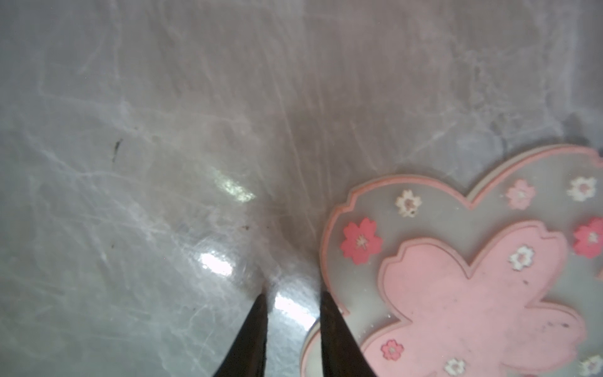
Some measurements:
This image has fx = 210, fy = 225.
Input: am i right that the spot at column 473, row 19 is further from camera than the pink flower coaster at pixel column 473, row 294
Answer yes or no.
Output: no
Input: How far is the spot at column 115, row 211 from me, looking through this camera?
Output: 8.9 centimeters
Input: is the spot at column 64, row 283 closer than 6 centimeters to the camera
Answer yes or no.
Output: no
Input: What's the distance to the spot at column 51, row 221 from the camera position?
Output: 9.0 centimeters
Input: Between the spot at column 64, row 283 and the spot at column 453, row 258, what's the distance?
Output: 17.3 centimeters
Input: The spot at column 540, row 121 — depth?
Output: 7.7 centimeters
